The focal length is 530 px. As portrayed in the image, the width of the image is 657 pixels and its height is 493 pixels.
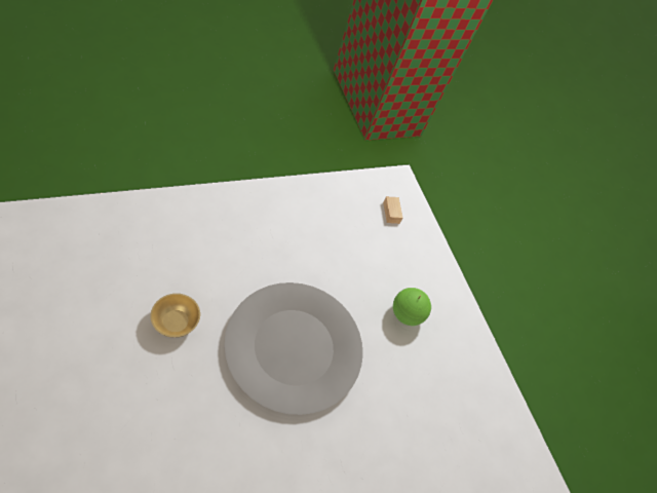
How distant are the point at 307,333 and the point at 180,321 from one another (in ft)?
0.775

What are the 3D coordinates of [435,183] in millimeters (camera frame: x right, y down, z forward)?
(504, -297, 2482)

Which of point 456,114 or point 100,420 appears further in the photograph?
point 456,114

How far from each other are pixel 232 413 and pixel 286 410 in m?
0.092

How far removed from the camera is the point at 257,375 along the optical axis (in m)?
0.934

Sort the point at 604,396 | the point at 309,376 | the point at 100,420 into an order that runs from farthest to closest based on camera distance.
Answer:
the point at 604,396 → the point at 309,376 → the point at 100,420

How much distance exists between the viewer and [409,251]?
1.179 metres

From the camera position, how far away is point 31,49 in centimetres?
234.5

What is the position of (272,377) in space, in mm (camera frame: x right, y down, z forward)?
(-100, 234, 944)

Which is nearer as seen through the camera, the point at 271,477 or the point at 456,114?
the point at 271,477

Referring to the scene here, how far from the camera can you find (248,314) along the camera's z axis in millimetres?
991

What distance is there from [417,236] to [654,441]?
4.937 feet

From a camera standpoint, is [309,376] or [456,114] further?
[456,114]

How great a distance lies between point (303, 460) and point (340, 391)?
0.133 meters

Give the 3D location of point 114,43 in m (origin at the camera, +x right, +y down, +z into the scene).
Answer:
(-1.010, -0.956, 2.490)

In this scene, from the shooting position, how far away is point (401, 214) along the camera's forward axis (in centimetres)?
120.3

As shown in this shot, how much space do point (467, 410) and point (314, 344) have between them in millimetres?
316

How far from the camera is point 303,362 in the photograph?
97.3cm

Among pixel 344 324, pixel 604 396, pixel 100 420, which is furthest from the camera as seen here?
pixel 604 396

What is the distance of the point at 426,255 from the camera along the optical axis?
3.886ft

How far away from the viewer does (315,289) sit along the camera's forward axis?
1051 mm

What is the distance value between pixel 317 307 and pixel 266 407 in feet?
0.728

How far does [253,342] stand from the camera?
3.183ft
